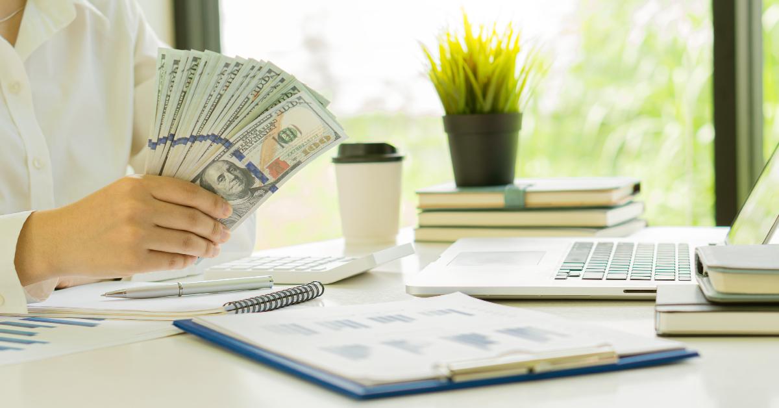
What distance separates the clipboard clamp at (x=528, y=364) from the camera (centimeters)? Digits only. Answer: 70
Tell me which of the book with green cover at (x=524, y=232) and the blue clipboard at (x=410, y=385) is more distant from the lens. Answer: book with green cover
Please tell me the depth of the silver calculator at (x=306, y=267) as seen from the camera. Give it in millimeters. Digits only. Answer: 1091
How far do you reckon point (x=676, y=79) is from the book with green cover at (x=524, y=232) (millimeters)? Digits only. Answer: 522
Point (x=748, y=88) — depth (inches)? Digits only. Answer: 63
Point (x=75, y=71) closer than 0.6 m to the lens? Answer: No.
